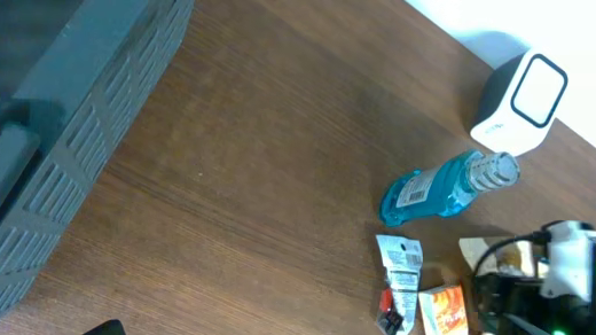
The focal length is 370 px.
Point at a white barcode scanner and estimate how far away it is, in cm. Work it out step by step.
Location: (525, 86)
Endpoints: (483, 88), (554, 116)
Size in the image = √((554 − 483)² + (116 − 88)²) = 76 px
True size ≈ 10.5 cm
Depth = focal length × true size / size in the image = 370 × 10.5 / 76 = 51.1 cm
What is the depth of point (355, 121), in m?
0.478
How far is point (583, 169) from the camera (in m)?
0.639
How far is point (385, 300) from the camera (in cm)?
44.5
